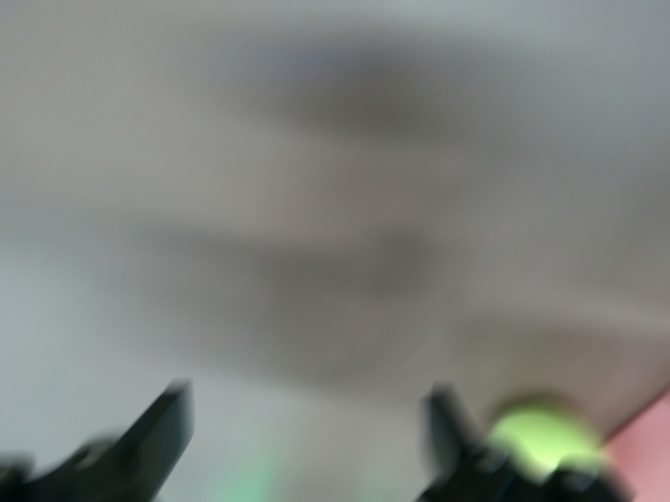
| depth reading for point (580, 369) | 25.1 centimeters |
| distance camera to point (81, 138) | 19.9 centimeters |
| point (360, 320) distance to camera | 24.7 centimeters |
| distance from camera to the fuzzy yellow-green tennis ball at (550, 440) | 24.0 centimeters |
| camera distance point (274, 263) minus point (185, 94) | 4.7 centimeters |
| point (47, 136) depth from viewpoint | 20.0 centimeters |
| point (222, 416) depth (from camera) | 31.6 centimeters |
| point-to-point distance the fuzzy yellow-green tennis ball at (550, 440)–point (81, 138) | 30.9 centimeters |
